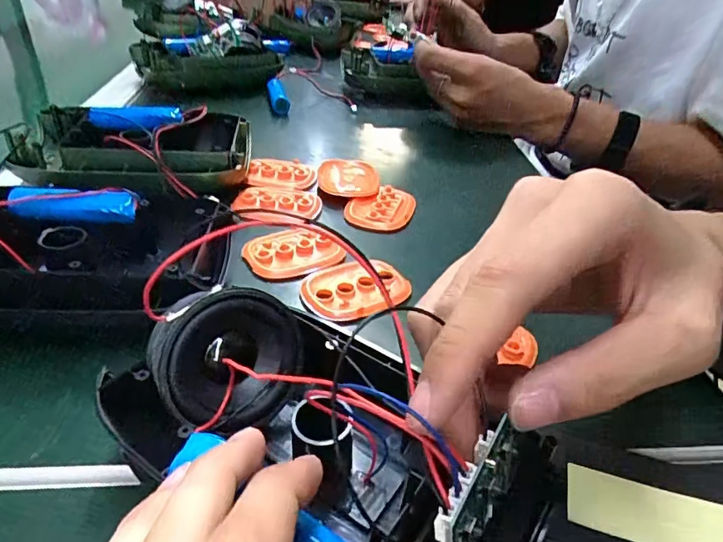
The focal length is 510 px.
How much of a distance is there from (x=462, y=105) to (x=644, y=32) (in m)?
0.213

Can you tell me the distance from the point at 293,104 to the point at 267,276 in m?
0.302

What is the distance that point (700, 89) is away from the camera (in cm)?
47.4

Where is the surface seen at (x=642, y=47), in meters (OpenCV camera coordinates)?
(0.294, -0.234, 0.524)

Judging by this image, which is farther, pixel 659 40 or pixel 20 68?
pixel 20 68

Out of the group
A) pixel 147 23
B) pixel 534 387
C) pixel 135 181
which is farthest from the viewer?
pixel 147 23

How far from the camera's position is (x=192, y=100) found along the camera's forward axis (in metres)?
0.564

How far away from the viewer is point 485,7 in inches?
42.90

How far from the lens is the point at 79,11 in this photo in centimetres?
178.4

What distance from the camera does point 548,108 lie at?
503mm

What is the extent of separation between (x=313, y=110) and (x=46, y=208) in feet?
1.075

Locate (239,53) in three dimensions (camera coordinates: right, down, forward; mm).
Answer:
(-135, -242, 573)

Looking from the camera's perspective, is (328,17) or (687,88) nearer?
(687,88)

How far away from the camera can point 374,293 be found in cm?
29.6

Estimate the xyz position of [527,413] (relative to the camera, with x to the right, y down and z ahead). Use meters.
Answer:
(0.047, 0.040, 0.143)

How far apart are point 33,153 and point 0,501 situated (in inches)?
9.51

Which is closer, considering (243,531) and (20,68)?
(243,531)

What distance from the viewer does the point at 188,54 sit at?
57.2 cm

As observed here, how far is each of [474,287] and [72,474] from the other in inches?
6.72

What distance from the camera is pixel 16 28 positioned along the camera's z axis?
107.8 cm

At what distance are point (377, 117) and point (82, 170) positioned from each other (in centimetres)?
31.3

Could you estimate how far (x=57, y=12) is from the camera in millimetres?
1784

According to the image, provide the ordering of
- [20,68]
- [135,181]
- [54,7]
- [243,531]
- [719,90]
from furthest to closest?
1. [54,7]
2. [20,68]
3. [719,90]
4. [135,181]
5. [243,531]
